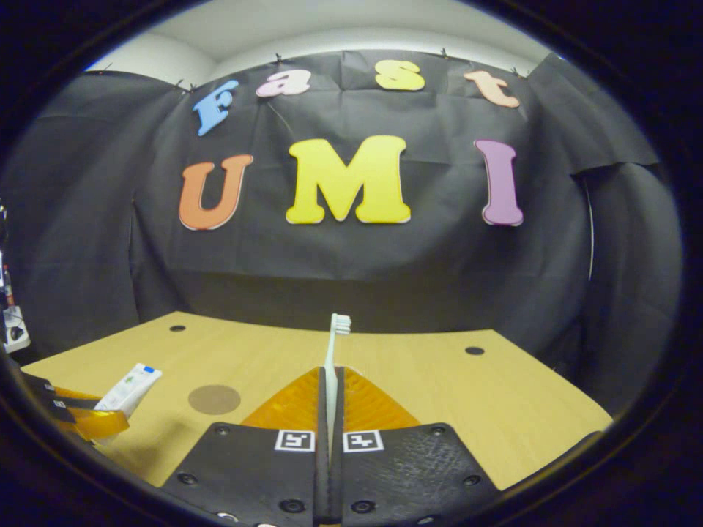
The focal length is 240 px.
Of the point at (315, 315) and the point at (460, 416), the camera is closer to the point at (460, 416).
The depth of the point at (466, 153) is 54.5 cm.
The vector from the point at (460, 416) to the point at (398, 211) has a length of 53.2 cm.
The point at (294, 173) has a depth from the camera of 63.4 cm.
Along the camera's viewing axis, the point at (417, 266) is 57.2 cm out.
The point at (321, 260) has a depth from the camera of 60.5 cm.
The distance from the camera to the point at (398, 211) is 58.3 cm.
